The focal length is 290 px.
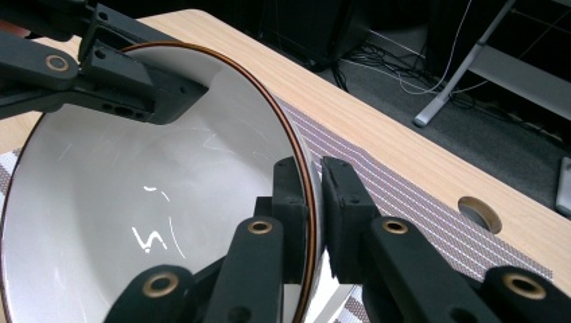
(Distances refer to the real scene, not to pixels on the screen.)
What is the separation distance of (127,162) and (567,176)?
2074 mm

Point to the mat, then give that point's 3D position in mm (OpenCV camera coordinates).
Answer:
(406,189), at (134, 31, 325)

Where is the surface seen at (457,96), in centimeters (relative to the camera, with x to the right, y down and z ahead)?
(110.4, -41.7, 186.6)

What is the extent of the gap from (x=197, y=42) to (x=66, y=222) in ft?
1.298

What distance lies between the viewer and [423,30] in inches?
75.94

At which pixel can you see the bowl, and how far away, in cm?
(148, 202), 13.0 cm

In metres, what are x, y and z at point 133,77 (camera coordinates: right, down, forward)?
(-0.048, -0.027, 0.093)

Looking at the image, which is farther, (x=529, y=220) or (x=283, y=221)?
(x=529, y=220)

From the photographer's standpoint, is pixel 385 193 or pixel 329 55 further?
pixel 329 55

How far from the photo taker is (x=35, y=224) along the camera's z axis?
10.5 cm

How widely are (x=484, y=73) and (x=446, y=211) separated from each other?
1.639m

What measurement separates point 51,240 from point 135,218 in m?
0.030

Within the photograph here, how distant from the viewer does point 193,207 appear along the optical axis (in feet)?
0.428

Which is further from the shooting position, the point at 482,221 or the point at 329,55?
the point at 329,55

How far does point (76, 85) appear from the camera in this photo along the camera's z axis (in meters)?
0.086

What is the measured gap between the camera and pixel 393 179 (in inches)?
13.02

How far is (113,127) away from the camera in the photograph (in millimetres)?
108

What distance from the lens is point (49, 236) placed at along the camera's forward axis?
4.27 inches

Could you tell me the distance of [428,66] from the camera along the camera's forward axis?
1.912m
